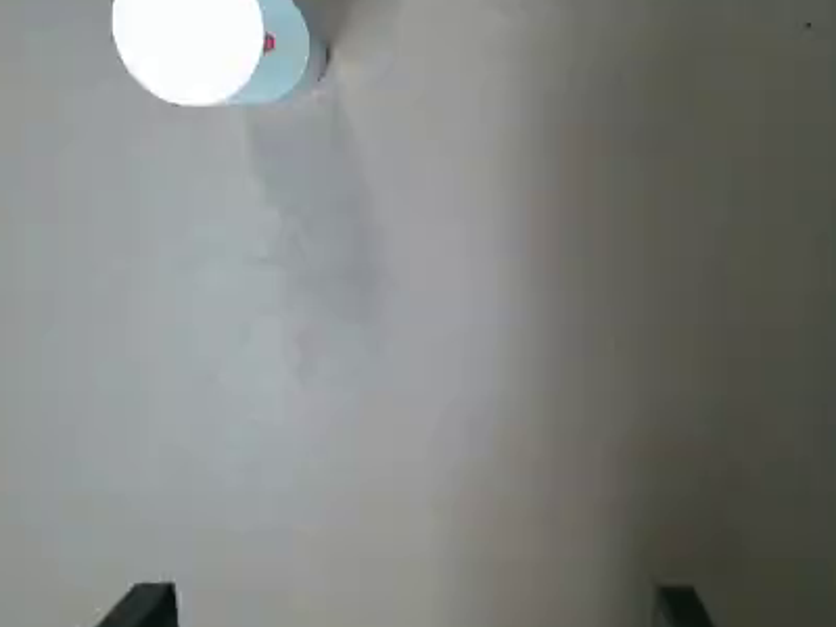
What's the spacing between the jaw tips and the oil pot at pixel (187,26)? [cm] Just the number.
25.4
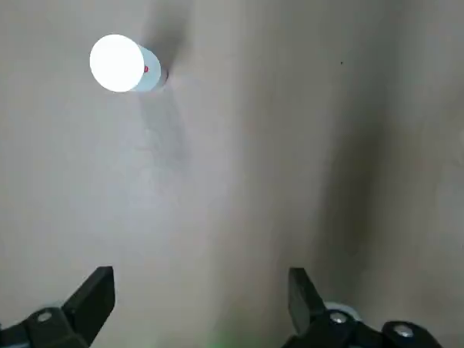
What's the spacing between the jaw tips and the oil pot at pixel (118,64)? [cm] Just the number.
25.9
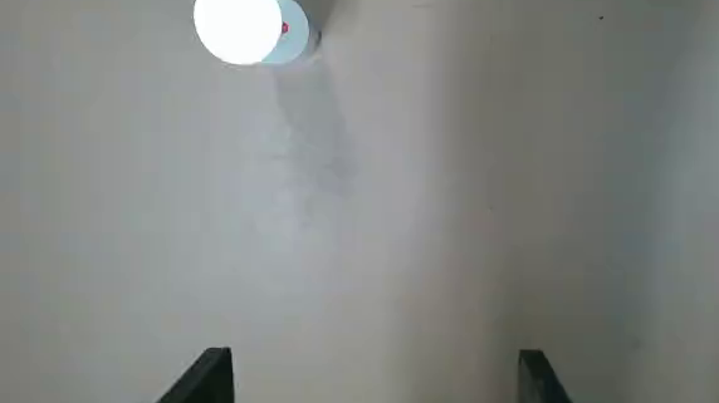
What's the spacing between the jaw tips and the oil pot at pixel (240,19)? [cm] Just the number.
26.3
